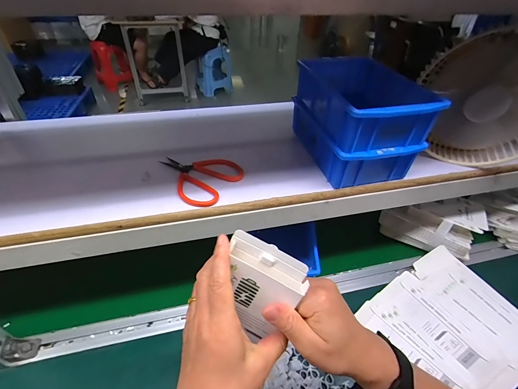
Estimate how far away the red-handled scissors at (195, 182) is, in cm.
41.2
